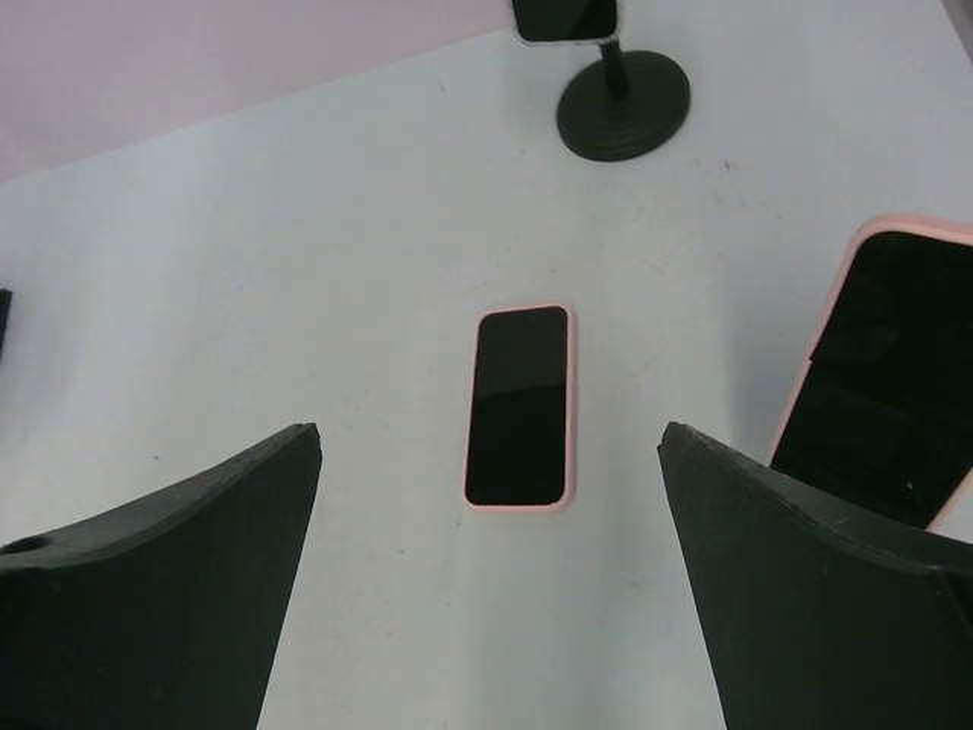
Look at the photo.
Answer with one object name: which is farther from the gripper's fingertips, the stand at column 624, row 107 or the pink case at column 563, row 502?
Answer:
The stand.
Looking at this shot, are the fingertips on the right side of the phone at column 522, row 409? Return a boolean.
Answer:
False
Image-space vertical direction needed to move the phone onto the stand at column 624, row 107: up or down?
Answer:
Up.
